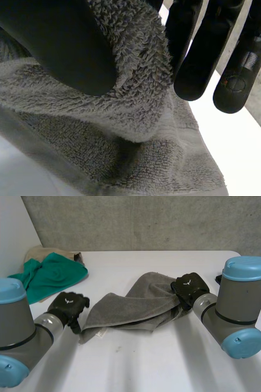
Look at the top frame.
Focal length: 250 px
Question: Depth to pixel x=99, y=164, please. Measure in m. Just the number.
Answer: 0.223

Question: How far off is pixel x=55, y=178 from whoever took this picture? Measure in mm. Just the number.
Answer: 199

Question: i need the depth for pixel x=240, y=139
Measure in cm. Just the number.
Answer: 46.2

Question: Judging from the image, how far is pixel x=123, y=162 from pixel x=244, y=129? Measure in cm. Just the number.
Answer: 37.5

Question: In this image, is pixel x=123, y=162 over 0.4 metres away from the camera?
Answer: No.

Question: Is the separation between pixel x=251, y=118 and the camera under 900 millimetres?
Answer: Yes.

